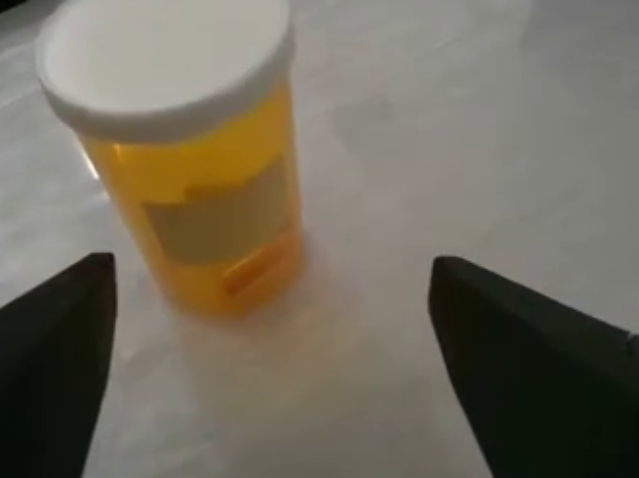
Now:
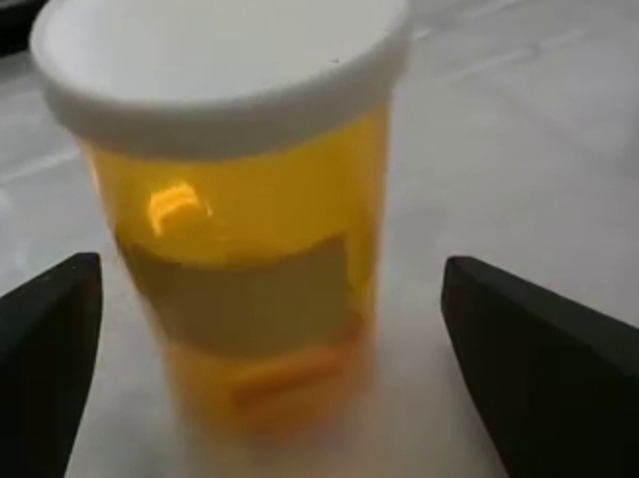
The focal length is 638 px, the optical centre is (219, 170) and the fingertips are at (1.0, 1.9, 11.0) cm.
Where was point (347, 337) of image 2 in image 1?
[286, 228]
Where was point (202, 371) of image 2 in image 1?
[194, 276]
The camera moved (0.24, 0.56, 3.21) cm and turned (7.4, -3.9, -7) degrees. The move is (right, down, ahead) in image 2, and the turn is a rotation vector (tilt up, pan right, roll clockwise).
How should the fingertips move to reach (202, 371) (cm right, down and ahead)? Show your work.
Same point in image 1: (194, 276)
Lens distortion: small
With the camera's turn undone = (194, 276) rotated by (-7.4, 3.9, 7) degrees = (219, 361)
Shift in x = 219 - 202 = 17 px
Pixels from centre = 219 - 219 = 0 px
Depth = (focal length * move right - pixels from centre * move ahead) / shift = (638 * 0.24 - 0 * 3.21) / 17 = (153.12 - 0) / 17 = 153.12 / 17 = 9.0 cm
Right of the camera = (x - centre x) * depth / focal length = (202 - 219) * 9.0 / 638 = -0.2 cm
Down from the camera = (y - centre y) * depth / focal length = (371 - 170) * 9.0 / 638 = 2.8 cm
Offset = (right, down, depth) - fingertips = (-0.2, 2.8, 9.0) - (1.0, 1.9, 11.0) = (-1.2, 0.9, -2.0) cm
Between the fingers? yes
